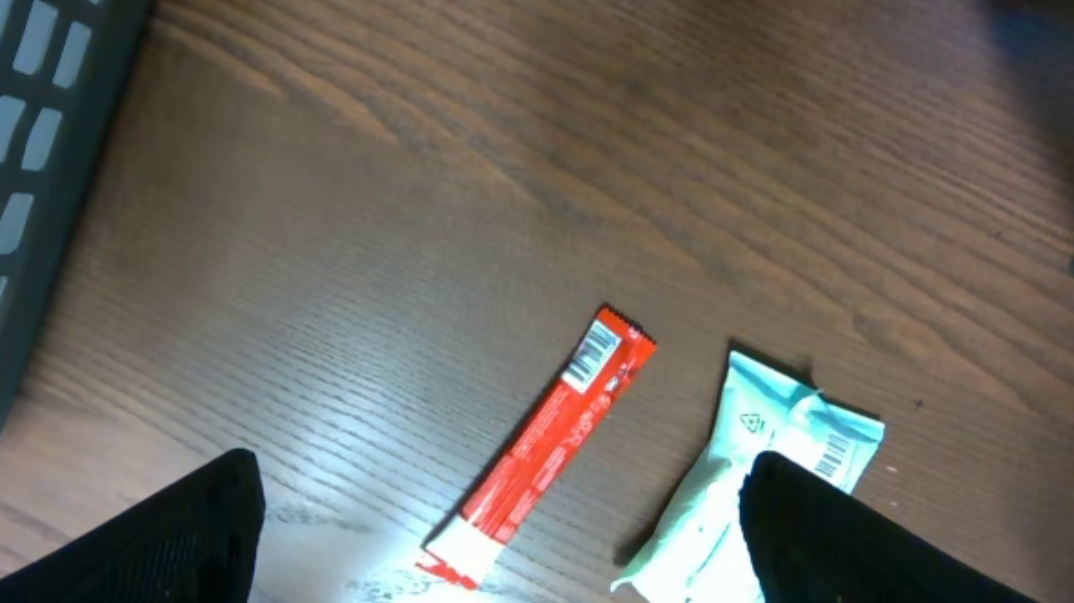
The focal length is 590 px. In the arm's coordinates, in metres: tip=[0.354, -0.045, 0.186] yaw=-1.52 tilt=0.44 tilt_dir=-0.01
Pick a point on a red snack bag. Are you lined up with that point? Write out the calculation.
Red snack bag: at (615, 349)
Spot straight below the gripper: (484, 338)
Error right in the image ~ 0.063 m
Error up in the image ~ -0.004 m
Image right, in the arm's axes = (cos(yaw), sin(yaw)) = (cos(-1.52), sin(-1.52)) = (0.051, -0.999)
Image up, in the arm's axes = (-sin(yaw), cos(yaw)) = (0.999, 0.051)
Move = error right * image right + error up * image up = 0.063 * (0.051, -0.999) + (-0.004) * (0.999, 0.051) = (-0.001, -0.063) m
Goal = tip + move = (0.354, -0.045) + (-0.001, -0.063) = (0.353, -0.108) m
Distance to move = sqrt((-0.001)**2 + (-0.063)**2) = 0.063 m
Lined up (within 0.02 m)? 0.063 >= 0.02, so no
